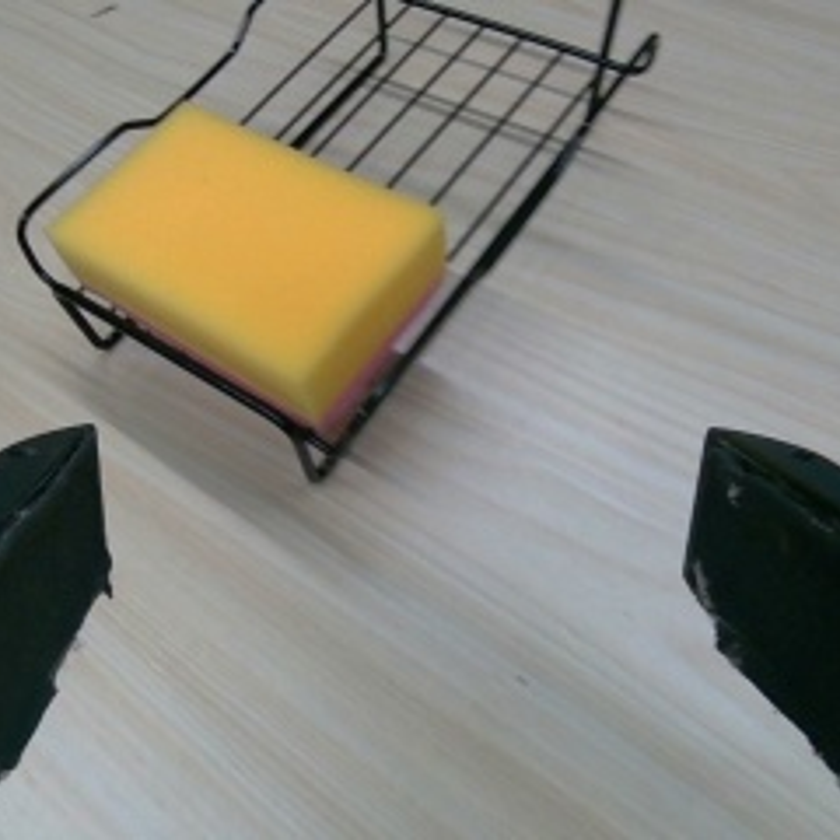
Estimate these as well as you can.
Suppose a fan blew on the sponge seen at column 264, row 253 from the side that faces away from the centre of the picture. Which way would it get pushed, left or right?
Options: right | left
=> right
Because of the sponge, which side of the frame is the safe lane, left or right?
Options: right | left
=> right
